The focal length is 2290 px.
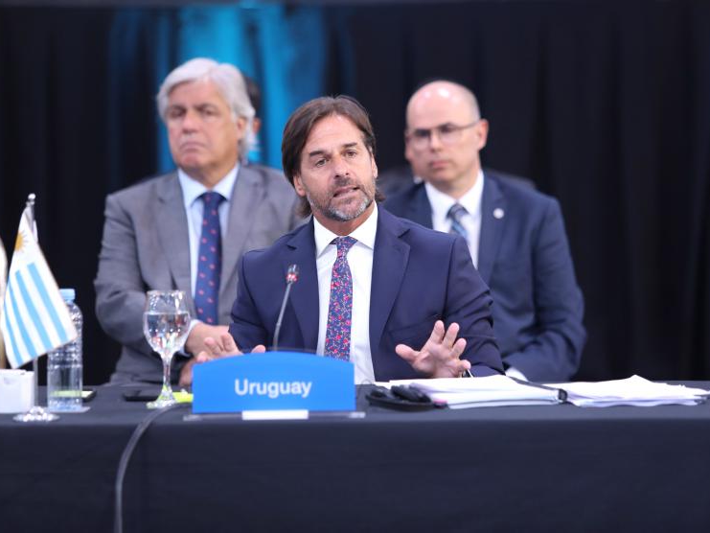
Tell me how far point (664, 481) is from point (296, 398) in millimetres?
762

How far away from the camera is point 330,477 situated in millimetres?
4348

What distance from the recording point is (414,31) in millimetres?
11247

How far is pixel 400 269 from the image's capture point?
6147 mm

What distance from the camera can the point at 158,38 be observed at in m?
11.5

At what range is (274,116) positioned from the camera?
455 inches

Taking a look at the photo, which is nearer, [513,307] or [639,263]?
[513,307]

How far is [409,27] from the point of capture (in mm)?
11287

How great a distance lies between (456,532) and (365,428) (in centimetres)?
26

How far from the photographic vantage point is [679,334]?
36.4 feet

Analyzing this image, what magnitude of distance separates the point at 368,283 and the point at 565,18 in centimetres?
516

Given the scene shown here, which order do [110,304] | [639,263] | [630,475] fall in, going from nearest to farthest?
1. [630,475]
2. [110,304]
3. [639,263]

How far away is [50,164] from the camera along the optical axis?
11502 millimetres

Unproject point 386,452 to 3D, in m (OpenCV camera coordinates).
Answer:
(0.06, 0.35, 4.35)

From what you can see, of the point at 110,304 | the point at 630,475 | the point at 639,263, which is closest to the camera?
the point at 630,475

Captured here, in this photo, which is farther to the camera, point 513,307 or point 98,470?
point 513,307

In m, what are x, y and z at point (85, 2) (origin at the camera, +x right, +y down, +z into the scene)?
(-1.35, -1.32, 11.48)

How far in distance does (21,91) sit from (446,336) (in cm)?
637

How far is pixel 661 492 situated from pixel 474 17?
7103 mm

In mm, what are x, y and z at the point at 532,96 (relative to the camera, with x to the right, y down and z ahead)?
(865, -830, 11179)

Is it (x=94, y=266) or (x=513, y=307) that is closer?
(x=513, y=307)

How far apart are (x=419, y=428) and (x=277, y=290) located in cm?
191

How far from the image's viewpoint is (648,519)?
4291mm
